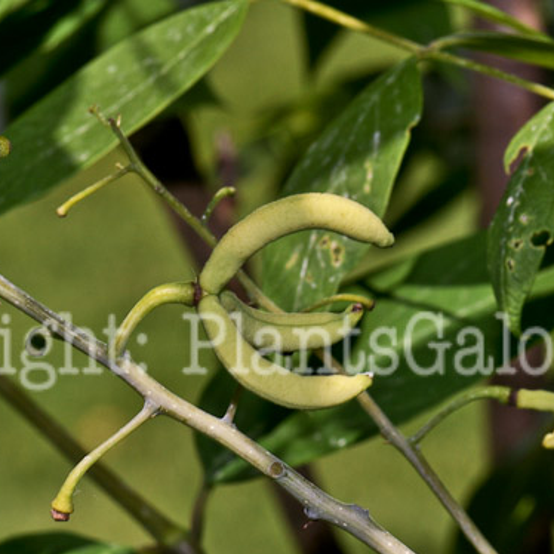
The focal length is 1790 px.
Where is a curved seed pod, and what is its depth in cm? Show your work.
Pixel: (289, 224)
Opposite edges: (205, 262), (369, 209)
Size in the image = sqrt((369 - 205)**2 + (262 - 209)**2) = 172 px
True size ~ 3.6 cm
Depth = focal length * true size / size in the image = 1790 * 3.6 / 172 = 37.5 cm
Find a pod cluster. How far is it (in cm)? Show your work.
Pixel: (282, 328)
Opposite edges: (268, 399), (298, 194)
Size in the image = sqrt((298 - 268)**2 + (399 - 194)**2) = 207 px
True size ~ 4.3 cm
Depth = focal length * true size / size in the image = 1790 * 4.3 / 207 = 37.2 cm
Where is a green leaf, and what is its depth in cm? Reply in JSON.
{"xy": [397, 313], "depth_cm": 49.9}
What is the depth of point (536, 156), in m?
0.43
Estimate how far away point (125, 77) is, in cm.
47.0
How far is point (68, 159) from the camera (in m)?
0.45
